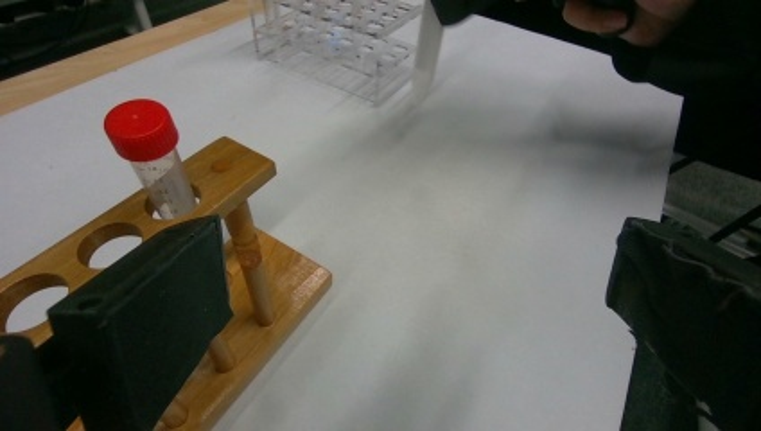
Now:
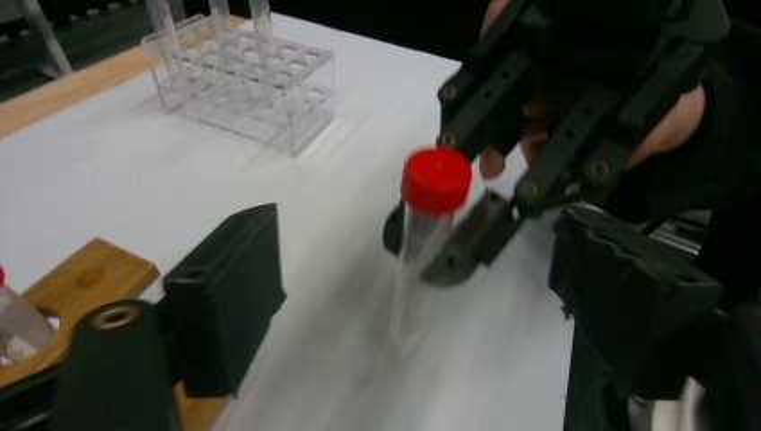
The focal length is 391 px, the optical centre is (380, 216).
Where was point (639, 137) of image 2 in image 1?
moved
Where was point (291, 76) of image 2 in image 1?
[383, 26]
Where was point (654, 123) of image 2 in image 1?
moved
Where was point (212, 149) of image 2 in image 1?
[300, 93]
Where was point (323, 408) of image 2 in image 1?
[399, 324]
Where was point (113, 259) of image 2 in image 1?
[240, 154]
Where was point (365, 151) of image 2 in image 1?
[443, 109]
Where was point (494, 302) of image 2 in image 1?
[566, 256]
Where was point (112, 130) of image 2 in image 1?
[211, 69]
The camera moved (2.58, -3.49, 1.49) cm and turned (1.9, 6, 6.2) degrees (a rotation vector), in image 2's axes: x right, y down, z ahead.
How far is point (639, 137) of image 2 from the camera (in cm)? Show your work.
In image 1: it moved, so can't triangulate
Depth ≈ 13.4 cm
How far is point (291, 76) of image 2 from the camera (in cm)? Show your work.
In image 1: (383, 26)
Lens distortion: small
With the camera's turn undone = (383, 26) rotated by (-1.9, -6, -6.2) degrees = (323, 43)
Parallax in y = 43 − 76 = -33 px
Pixels from centre = 43 − 216 = -173 px
Depth = (focal length × move down − pixels from centre × move ahead) ÷ parallax = (391 × (-3.49) − (-173) × 1.49) ÷ (-33) = (-1364.59 − (-257.77)) ÷ (-33) = -1106.82 ÷ (-33) = 33.5 cm
